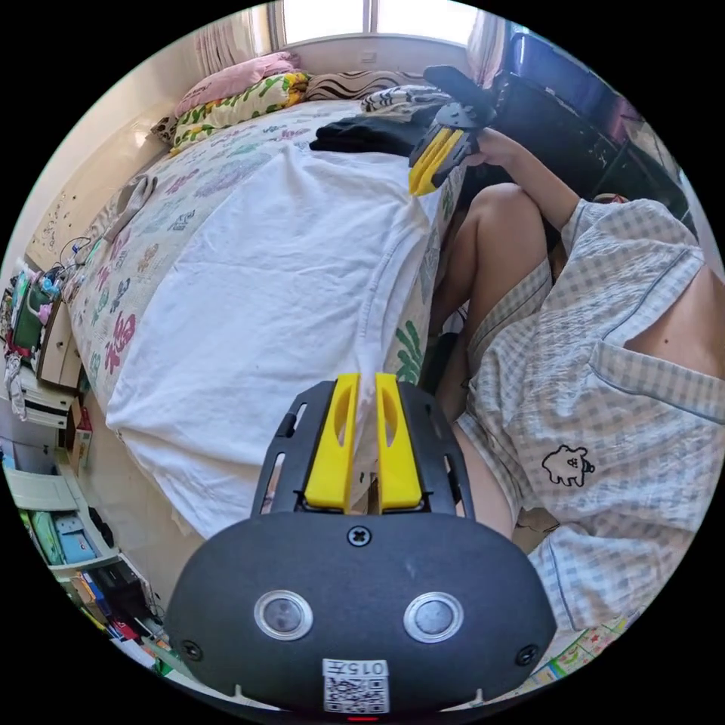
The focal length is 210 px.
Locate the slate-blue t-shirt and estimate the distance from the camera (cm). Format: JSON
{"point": null, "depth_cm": null}
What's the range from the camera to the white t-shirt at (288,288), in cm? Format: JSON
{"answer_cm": 22.2}
